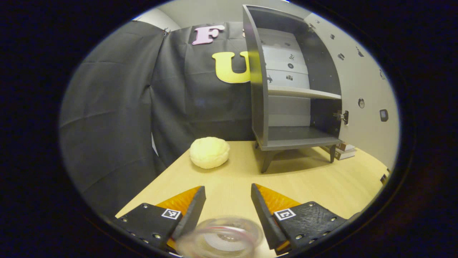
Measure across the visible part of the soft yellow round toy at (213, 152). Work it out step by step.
Physical span ≈ 18.0 cm
Opposite edges: (189, 152), (228, 152)
Apparent span = 228 - 189 = 39 px
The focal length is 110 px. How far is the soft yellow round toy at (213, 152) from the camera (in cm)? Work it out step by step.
Depth = focal length · physical span / apparent span = 110 · 18.0 / 39 = 50.8 cm
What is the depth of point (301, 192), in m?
0.28
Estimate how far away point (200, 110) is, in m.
0.82
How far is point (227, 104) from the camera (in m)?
0.80
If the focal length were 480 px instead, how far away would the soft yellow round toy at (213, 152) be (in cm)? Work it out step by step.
Depth = focal length · physical span / apparent span = 480 · 18.0 / 39 = 221.5 cm
